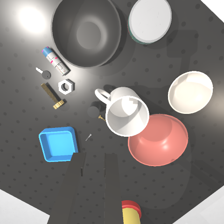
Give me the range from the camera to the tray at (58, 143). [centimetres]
41.5 centimetres

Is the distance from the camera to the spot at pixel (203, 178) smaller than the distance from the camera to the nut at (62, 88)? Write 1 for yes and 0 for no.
0

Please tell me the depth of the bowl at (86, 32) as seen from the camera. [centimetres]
32.3 centimetres

